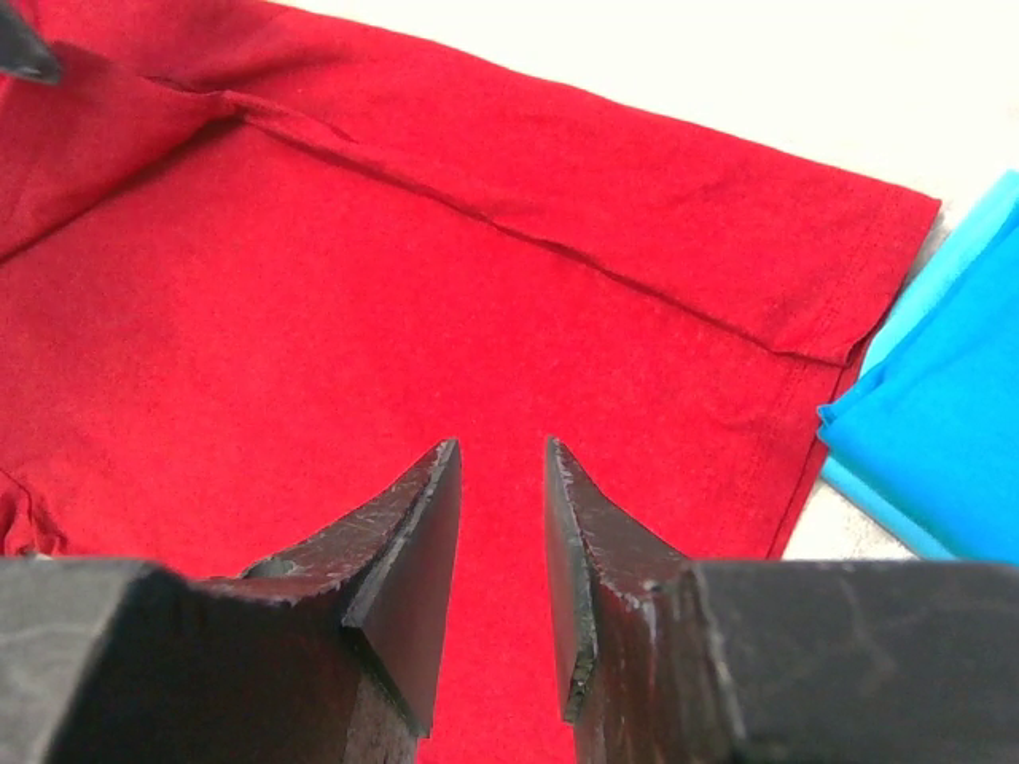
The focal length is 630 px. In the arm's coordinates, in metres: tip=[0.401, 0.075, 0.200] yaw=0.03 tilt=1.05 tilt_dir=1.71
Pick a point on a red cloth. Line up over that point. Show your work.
Red cloth: at (309, 247)
Spot straight below the gripper: (579, 471)
Error right in the picture ≈ -0.160 m
Error up in the picture ≈ 0.132 m
Picture right, in the arm's axes = (cos(yaw), sin(yaw)) = (cos(0.03), sin(0.03)) = (1.000, 0.030)
Picture up, in the arm's axes = (-sin(yaw), cos(yaw)) = (-0.030, 1.000)
Move = error right * picture right + error up * picture up = -0.160 * (1.000, 0.030) + 0.132 * (-0.030, 1.000) = (-0.164, 0.127) m
Target = tip + move = (0.401, 0.075) + (-0.164, 0.127) = (0.237, 0.202) m
Distance to move = sqrt((-0.164)^2 + 0.127^2) = 0.207 m
Already lined up (within 0.02 m)? 0.207 >= 0.02, so no
